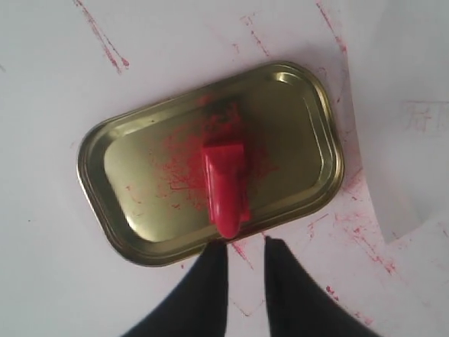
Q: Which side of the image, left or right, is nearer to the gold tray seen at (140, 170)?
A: left
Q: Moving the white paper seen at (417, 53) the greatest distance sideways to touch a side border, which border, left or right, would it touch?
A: left
